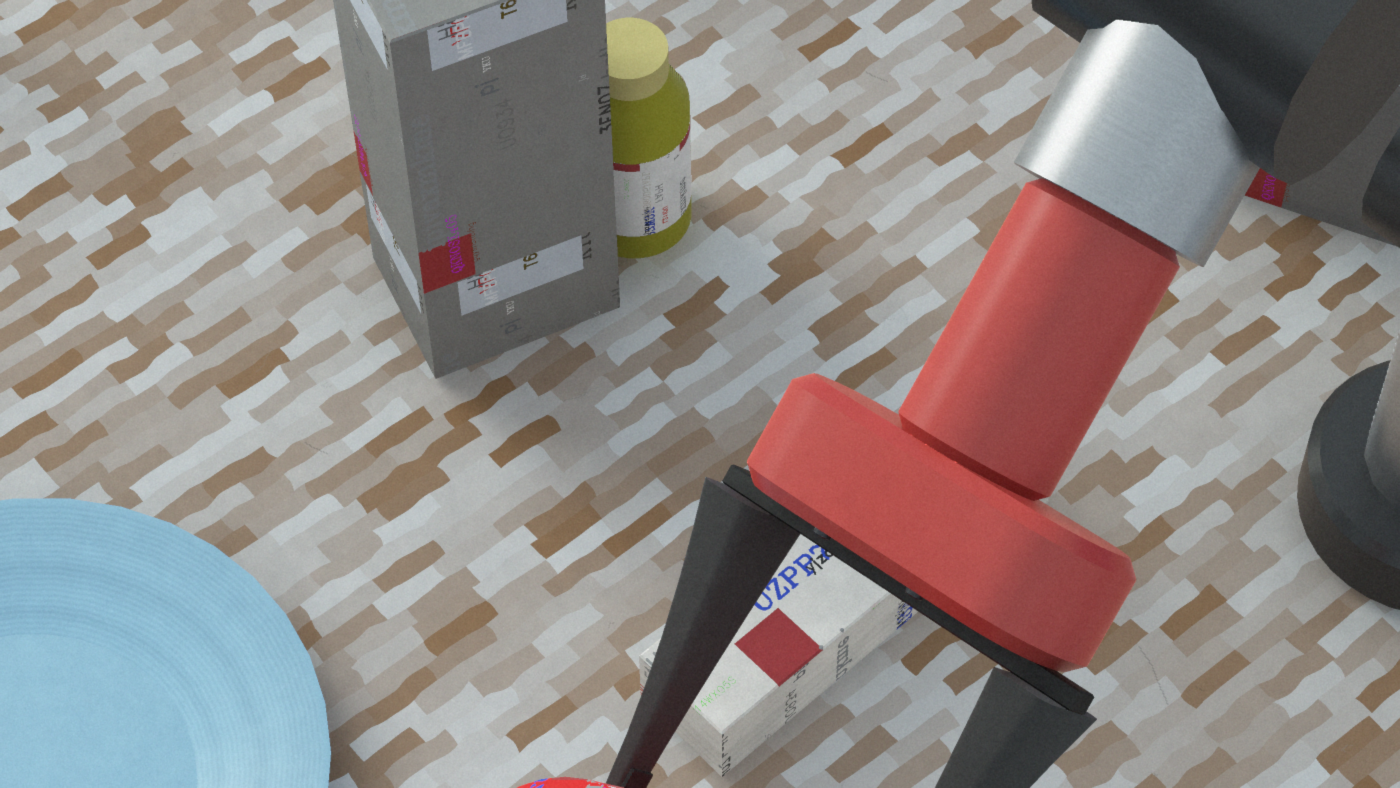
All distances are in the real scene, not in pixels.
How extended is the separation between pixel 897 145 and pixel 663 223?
0.111m

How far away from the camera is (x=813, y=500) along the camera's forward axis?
85.9 cm

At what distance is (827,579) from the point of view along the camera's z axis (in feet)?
3.892

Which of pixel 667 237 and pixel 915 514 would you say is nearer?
pixel 915 514

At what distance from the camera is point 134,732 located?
1.188 metres

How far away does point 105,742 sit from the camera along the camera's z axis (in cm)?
118.6

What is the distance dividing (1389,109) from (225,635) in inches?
18.94

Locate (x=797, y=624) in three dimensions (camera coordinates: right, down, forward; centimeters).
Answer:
(3.5, 8.3, 117.6)

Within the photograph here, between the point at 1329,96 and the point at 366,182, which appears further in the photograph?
the point at 366,182

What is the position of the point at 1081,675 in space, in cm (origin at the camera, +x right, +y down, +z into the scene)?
(14.0, 10.4, 120.3)

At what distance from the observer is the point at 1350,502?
1202 millimetres

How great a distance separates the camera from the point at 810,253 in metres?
1.309

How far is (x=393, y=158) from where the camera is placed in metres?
1.181

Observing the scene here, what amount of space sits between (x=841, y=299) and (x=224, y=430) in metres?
0.248

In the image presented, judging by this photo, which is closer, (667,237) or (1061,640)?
(1061,640)

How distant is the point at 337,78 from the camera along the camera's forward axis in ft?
4.464

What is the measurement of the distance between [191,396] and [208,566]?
0.091 m

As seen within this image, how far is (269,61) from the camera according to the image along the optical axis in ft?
4.481

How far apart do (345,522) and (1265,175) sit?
39.1 cm

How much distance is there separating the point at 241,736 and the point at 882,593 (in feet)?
0.778

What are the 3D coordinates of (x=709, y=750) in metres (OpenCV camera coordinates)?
(0.003, 0.128, 1.173)
